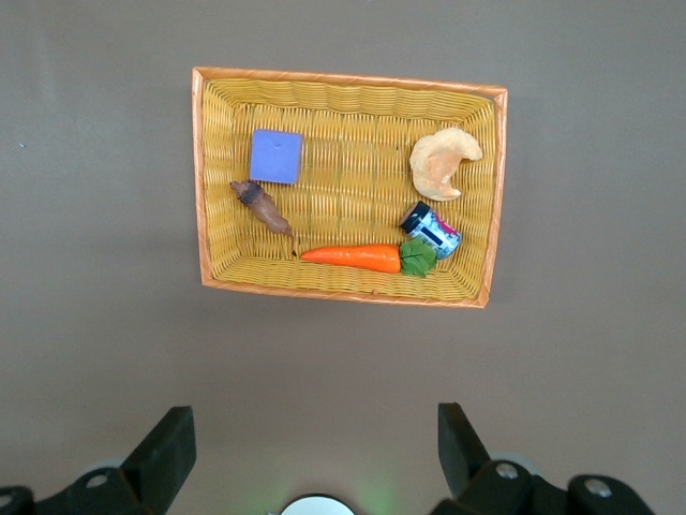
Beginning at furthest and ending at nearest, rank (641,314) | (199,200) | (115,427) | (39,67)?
(115,427) > (641,314) > (39,67) > (199,200)

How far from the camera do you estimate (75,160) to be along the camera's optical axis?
1.972 feet

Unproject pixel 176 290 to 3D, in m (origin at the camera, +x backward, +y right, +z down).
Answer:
(-0.633, -0.259, 0.047)

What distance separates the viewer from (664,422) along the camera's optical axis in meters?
0.653

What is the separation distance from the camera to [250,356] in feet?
2.135

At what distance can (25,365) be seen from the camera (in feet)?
2.182

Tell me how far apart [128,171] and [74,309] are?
9.34 inches

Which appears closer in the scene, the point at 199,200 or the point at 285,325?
the point at 199,200

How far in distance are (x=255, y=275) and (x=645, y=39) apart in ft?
2.013

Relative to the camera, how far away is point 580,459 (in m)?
0.670

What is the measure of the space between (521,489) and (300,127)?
0.546m

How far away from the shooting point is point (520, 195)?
59.2 cm

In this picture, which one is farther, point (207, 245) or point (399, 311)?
point (399, 311)

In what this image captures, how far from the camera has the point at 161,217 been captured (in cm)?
61.3

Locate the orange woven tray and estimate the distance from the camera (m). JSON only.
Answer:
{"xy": [345, 81], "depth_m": 0.509}

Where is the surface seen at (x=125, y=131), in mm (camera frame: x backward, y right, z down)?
(-591, -315, -183)

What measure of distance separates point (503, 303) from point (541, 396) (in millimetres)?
169

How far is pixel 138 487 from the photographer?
0.111m
